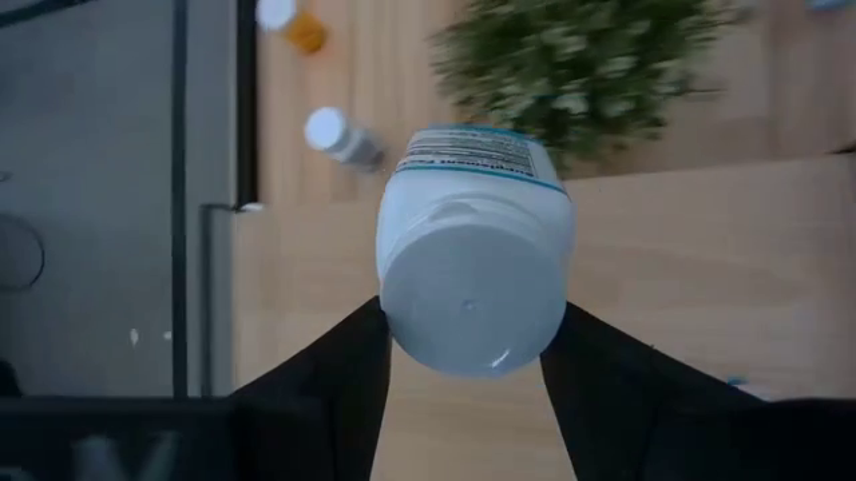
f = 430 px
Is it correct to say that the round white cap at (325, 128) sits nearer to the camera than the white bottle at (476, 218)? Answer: no
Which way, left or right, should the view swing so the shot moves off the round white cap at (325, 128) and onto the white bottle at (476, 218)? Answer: right
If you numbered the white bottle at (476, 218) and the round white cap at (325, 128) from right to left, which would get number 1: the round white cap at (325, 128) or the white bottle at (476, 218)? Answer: the white bottle
